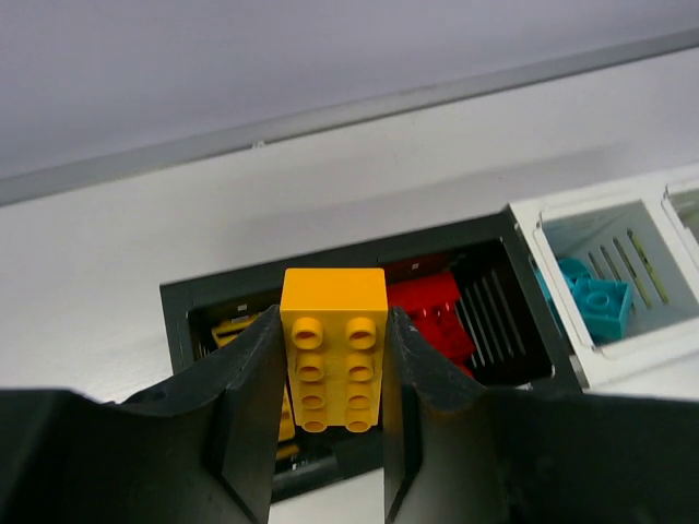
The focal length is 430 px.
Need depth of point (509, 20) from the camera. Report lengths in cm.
39 centimeters.
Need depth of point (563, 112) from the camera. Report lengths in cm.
44 centimeters.
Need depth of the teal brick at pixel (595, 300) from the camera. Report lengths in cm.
27 centimeters.
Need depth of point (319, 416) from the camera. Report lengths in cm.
16 centimeters.
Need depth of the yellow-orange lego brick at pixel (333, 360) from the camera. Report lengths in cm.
14 centimeters.
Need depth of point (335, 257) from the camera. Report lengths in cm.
21 centimeters.
